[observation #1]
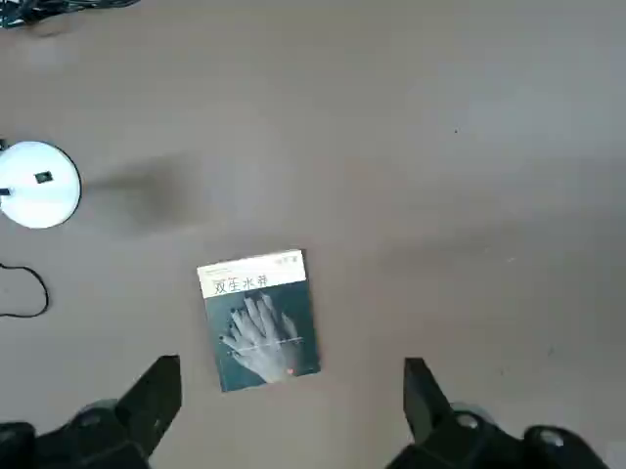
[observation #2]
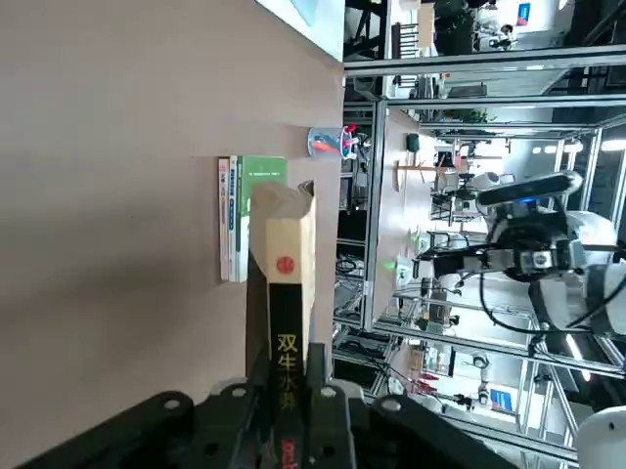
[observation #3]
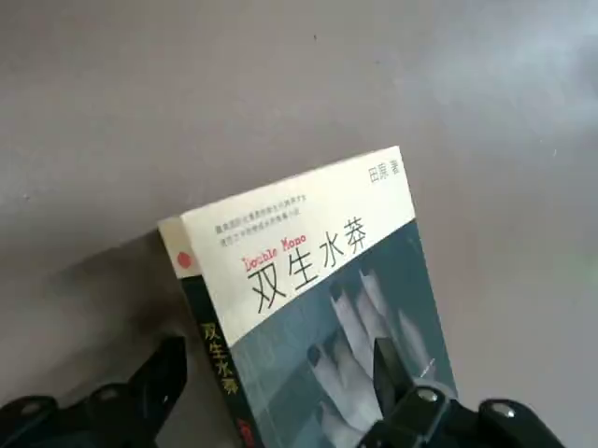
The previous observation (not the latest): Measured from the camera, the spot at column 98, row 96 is 458 mm away.
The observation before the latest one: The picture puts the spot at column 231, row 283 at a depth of 770 mm.
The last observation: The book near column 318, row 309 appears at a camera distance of 168 mm.
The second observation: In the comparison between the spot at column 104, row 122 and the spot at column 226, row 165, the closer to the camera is the spot at column 104, row 122.
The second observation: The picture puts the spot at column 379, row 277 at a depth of 2115 mm.
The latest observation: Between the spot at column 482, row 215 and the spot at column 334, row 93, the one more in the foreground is the spot at column 334, row 93.
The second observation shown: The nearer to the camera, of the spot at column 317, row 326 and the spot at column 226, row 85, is the spot at column 226, row 85.
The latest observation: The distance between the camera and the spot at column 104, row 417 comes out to 88 mm.
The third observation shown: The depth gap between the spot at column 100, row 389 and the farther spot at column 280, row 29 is 103 mm.
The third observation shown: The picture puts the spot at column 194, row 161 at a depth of 168 mm.
